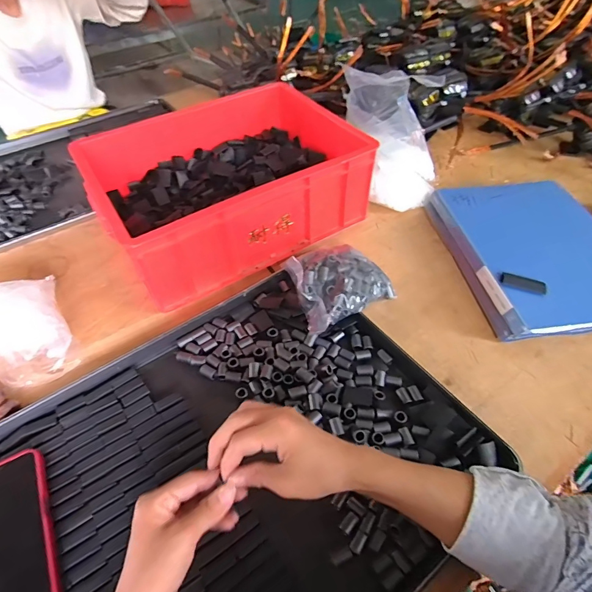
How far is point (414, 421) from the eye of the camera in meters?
0.455

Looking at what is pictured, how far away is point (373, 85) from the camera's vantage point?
0.725 meters

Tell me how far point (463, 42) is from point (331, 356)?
3.537ft

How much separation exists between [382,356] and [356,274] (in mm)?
119

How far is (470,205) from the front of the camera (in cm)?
67.9

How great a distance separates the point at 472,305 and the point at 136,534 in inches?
19.69

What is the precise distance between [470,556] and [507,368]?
25.4cm

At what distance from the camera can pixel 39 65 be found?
3.250 ft

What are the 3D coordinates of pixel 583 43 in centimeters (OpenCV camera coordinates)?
(66.1, -58.1, 89.9)

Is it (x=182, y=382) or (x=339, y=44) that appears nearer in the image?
(x=182, y=382)

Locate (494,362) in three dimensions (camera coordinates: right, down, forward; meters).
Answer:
(0.260, 0.088, 0.513)

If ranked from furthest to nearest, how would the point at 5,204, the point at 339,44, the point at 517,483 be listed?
1. the point at 339,44
2. the point at 5,204
3. the point at 517,483

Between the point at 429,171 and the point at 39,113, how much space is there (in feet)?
3.426

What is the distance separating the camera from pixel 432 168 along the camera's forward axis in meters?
0.769

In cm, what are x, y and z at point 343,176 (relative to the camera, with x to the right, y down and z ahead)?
(7.3, -18.2, 59.3)

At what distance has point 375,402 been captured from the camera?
0.461 m

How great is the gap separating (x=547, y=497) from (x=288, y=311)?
1.146ft

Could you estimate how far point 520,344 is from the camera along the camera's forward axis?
0.527m

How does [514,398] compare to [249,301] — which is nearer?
[514,398]

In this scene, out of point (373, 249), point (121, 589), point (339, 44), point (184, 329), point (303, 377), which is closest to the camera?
point (121, 589)

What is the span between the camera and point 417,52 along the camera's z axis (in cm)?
96.5

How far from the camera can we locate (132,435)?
17.58 inches

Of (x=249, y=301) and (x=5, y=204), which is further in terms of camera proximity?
(x=5, y=204)
